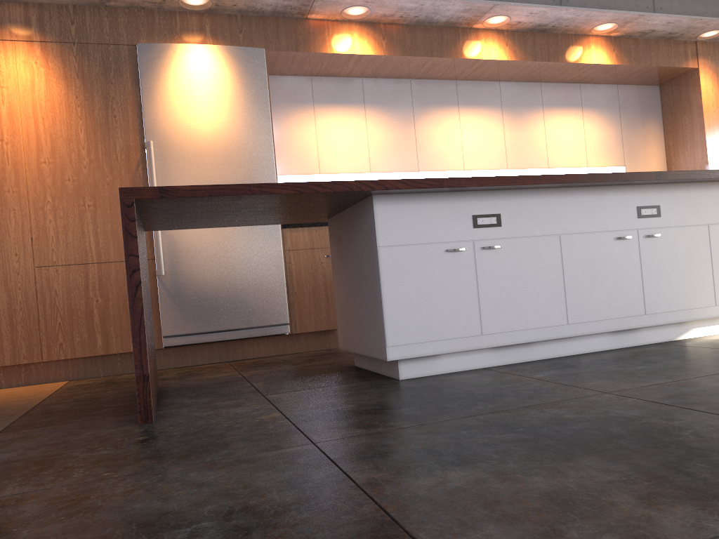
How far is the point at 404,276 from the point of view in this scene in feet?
9.93

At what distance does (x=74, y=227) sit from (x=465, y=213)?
2958mm

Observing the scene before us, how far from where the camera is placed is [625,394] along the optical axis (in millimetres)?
2237

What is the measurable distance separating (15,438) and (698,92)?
6710mm

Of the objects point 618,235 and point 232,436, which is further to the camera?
point 618,235

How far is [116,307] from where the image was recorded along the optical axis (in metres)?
4.54

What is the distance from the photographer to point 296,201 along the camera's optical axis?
2.97 m

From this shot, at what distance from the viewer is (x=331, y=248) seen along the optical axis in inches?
150

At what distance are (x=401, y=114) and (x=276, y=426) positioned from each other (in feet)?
14.1

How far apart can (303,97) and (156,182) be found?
166cm

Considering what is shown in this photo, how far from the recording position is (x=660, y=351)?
3.24 metres

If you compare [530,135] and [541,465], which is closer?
[541,465]

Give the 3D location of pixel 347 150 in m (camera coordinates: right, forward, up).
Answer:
(-0.35, 5.74, 1.22)

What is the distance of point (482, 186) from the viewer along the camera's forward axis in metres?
3.05

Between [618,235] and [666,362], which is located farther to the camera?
[618,235]

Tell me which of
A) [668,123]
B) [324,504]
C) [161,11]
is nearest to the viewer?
[324,504]

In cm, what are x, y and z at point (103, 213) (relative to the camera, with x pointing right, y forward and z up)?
(-206, 454, 51)

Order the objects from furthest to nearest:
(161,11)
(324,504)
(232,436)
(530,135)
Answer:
(530,135), (161,11), (232,436), (324,504)

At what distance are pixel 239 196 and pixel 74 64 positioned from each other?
2726 millimetres

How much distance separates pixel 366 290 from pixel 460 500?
195cm

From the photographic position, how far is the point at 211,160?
15.5 feet

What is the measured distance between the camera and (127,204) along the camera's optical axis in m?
2.52

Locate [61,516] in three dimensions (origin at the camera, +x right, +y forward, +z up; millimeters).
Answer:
(-751, 1440, -540)
